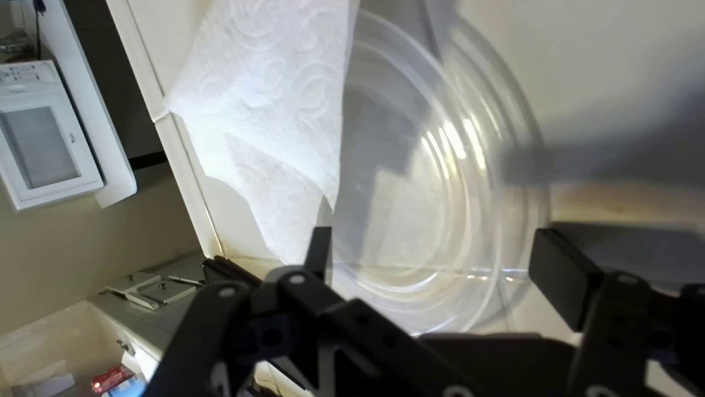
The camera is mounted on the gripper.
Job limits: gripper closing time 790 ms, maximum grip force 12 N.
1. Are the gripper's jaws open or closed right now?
The gripper is open, with a wide gap between its two black fingers.
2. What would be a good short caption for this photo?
Gripper above a clear round dish
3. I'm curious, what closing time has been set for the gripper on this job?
The gripper closing time is set to 790 ms.
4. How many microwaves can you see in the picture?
One
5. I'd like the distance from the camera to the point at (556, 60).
Close to 14.0 cm.
